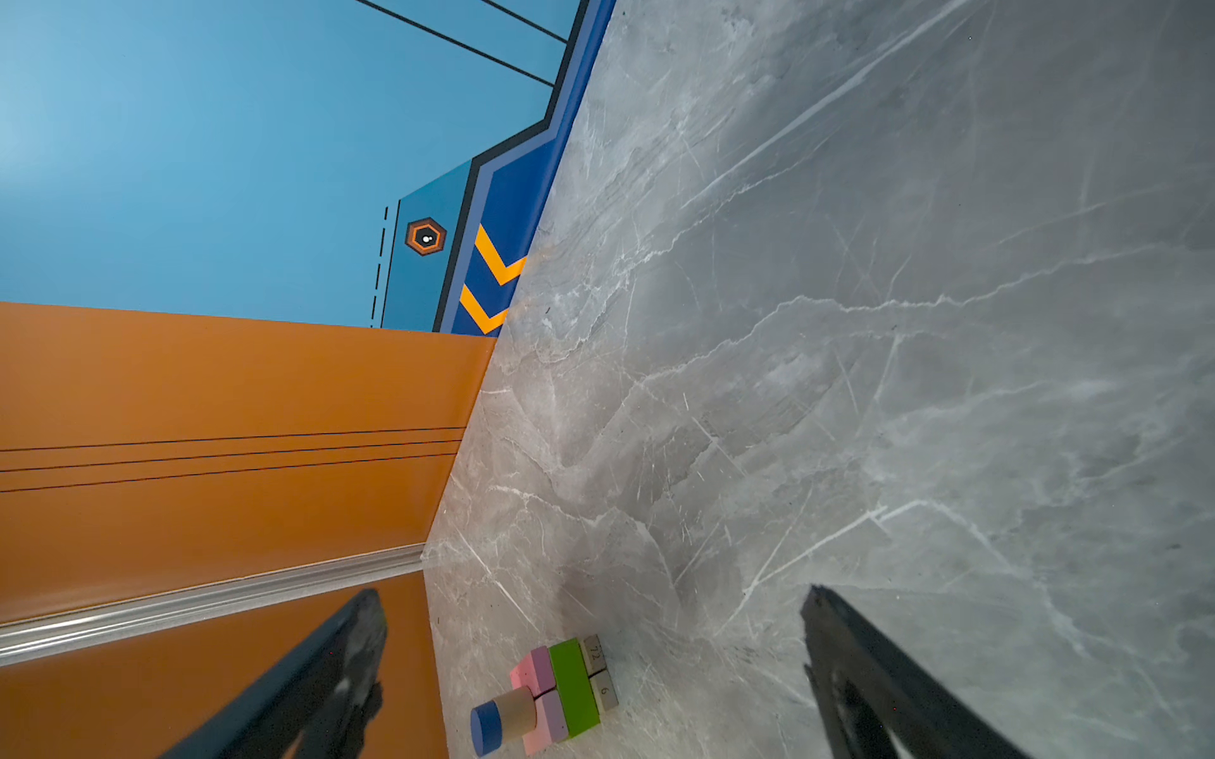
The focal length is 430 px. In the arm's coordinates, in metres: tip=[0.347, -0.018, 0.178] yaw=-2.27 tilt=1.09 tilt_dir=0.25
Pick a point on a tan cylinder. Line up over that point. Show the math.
Tan cylinder: at (516, 707)
Going straight down, the gripper lands at: (910, 508)
Gap right in the picture ≈ -0.251 m
Gap up in the picture ≈ -0.182 m
Picture right, in the arm's axes = (cos(yaw), sin(yaw)) = (cos(-2.27), sin(-2.27)) = (-0.644, -0.765)
Picture up, in the arm's axes = (-sin(yaw), cos(yaw)) = (0.765, -0.644)
Move = gap right · picture right + gap up · picture up = -0.251 · (-0.644, -0.765) + (-0.182) · (0.765, -0.644) = (0.022, 0.309) m
Goal = tip + move = (0.347, -0.018) + (0.022, 0.309) = (0.369, 0.291) m
Length of the move = √(0.022² + 0.309²) = 0.310 m
Lined up to begin with (within 0.02 m)? 0.310 ≥ 0.02, so no
